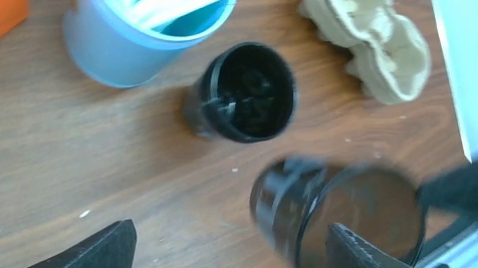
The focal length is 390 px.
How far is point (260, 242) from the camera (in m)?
0.486
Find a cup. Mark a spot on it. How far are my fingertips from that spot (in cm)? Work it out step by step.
Where the fingertips would meet: at (228, 228), depth ~ 14.8 cm
Cup: at (242, 100), depth ~ 42.0 cm
Forward = object depth - fingertip depth = 42.0 - 14.8 = 27.2 cm
Right of the fingertips ~ 0.0 cm
Down from the fingertips ~ -9.2 cm
Distance = sqrt(forward**2 + right**2 + down**2) = sqrt(27.2**2 + 0.0**2 + (-9.2)**2) = 28.7 cm
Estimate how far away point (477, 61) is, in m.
0.714
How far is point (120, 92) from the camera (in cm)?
40.6
